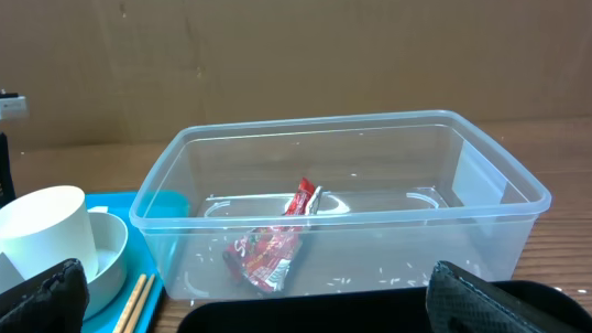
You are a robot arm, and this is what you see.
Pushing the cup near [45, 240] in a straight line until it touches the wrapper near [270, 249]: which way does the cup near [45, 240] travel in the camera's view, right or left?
right
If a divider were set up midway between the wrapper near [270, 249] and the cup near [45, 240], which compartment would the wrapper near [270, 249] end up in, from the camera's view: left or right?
right
